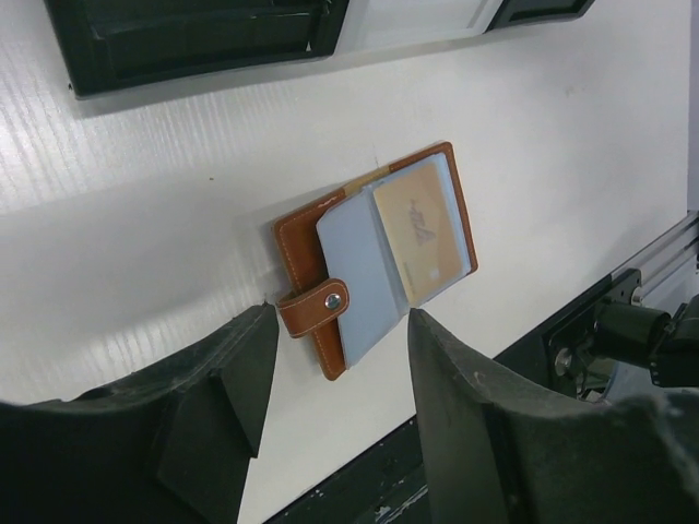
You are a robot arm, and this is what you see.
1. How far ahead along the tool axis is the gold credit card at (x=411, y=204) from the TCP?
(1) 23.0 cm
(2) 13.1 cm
2
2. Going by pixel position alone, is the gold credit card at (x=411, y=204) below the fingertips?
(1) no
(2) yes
1
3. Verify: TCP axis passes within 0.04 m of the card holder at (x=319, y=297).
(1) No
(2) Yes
1
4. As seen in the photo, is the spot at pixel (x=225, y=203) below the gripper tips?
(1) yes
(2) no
2
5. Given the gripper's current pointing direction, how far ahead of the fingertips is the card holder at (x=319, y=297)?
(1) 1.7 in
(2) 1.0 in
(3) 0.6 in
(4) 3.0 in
1
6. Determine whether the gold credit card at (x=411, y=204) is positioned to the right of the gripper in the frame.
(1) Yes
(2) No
1
